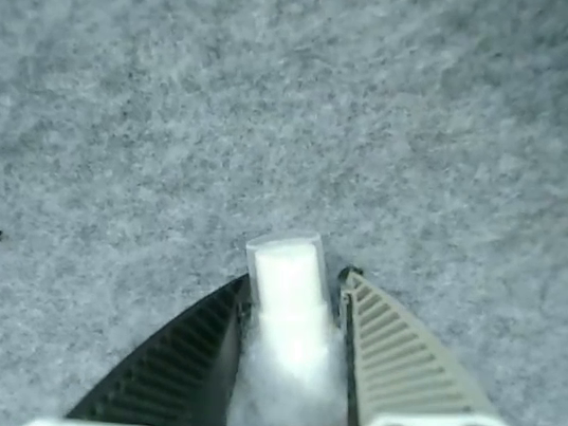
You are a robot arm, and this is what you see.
Q: Distance from camera to pixel [398, 237]: does it exceed 7 centimetres? (Y/N)
A: Y.
Q: Distance from camera to pixel [93, 267]: does it exceed 5.2 centimetres? (Y/N)
A: Y.
Q: Distance from camera to pixel [129, 207]: does it exceed 8 centimetres? (Y/N)
A: Y.
Q: Distance from camera to pixel [145, 315]: does it exceed 8 centimetres? (Y/N)
A: Y.
Q: Distance from camera to pixel [58, 200]: does it exceed 30 centimetres? (Y/N)
A: N.
